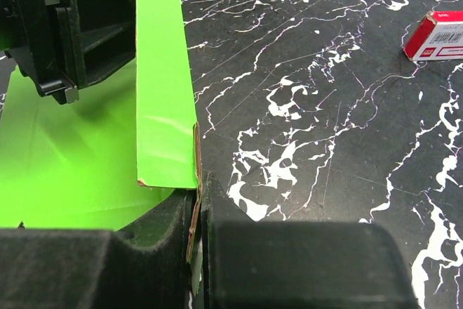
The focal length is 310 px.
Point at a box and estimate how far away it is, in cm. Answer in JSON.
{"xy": [460, 34], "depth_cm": 24.2}
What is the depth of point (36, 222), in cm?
17.8
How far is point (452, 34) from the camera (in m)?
0.241
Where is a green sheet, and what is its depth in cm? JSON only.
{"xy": [167, 119], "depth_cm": 12.0}
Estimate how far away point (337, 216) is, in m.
0.185
